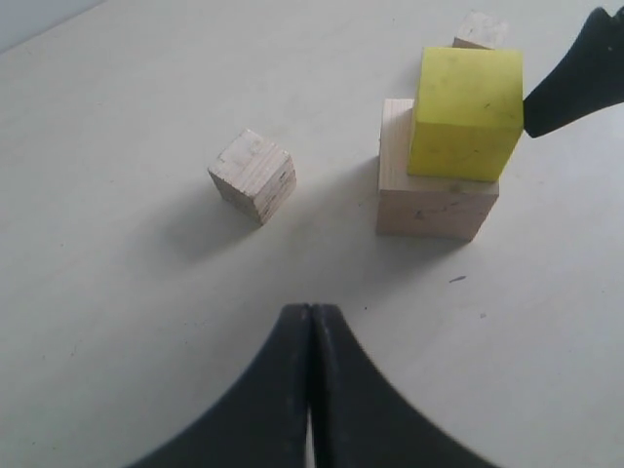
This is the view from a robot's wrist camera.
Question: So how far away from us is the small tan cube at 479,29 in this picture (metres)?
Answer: 0.439

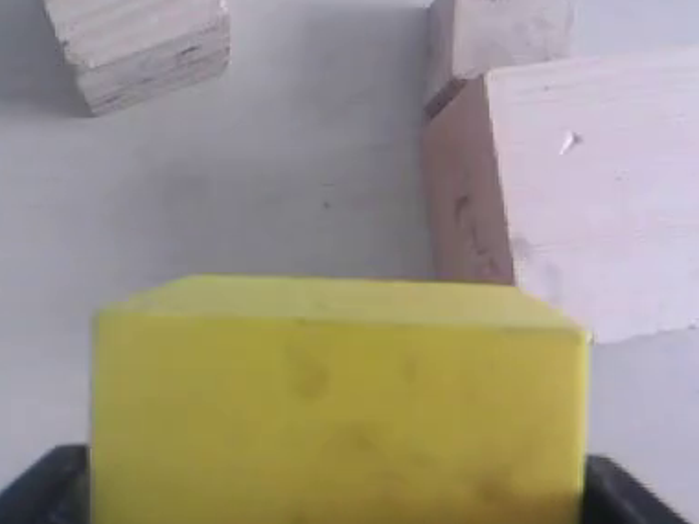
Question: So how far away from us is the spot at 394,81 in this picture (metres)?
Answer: 0.329

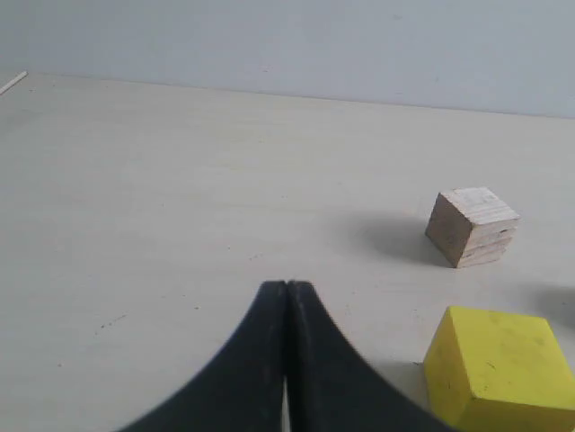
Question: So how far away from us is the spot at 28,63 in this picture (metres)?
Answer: 0.651

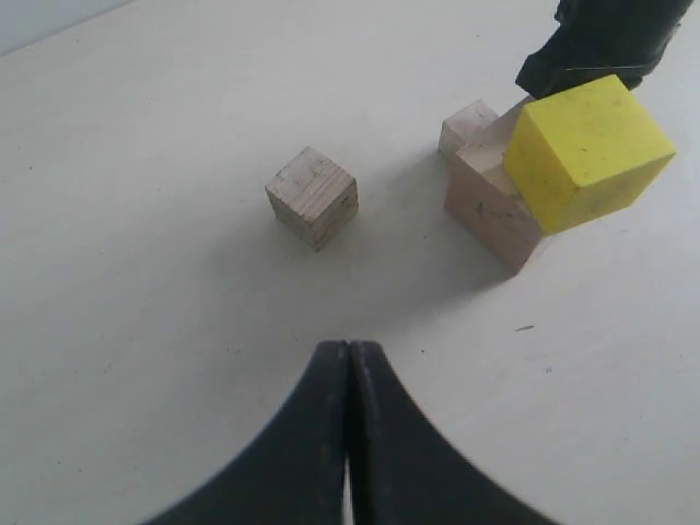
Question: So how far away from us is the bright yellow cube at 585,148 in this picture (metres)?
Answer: 0.286

